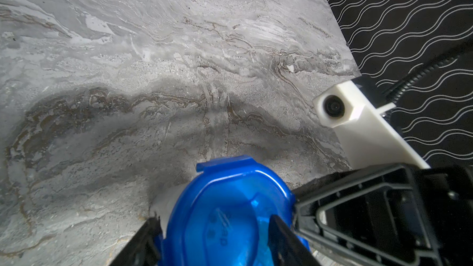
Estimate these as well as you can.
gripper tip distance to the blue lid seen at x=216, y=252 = 0.5 in.
